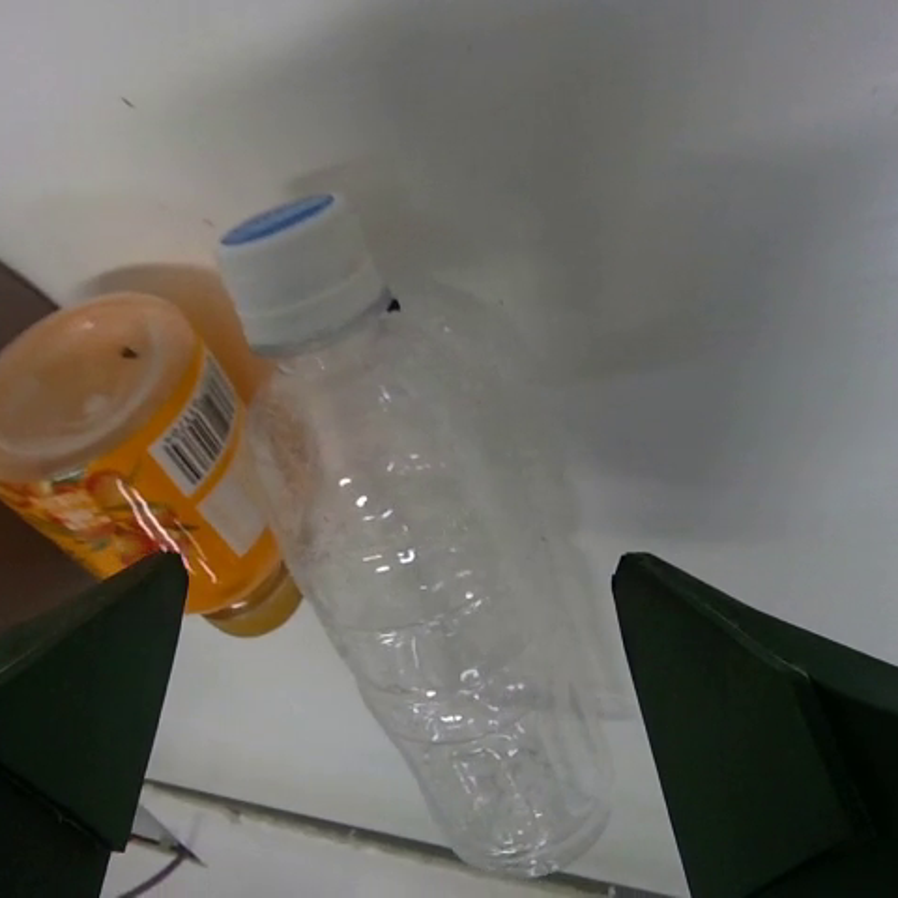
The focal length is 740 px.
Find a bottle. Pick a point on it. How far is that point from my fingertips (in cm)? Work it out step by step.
Where the fingertips would meet: pixel (398, 565), depth ≈ 14.9 cm
Bottle: pixel (105, 420), depth ≈ 16.7 cm
Forward = object depth - fingertip depth = 16.7 - 14.9 = 1.8 cm
Right of the fingertips ≈ -6.7 cm
Down from the fingertips ≈ -3.0 cm
Distance = √(forward² + right² + down²) = √(1.8² + (-6.7)² + (-3.0)²) = 7.6 cm
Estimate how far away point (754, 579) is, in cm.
19.9
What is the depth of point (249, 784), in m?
0.475
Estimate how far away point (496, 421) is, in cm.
19.8
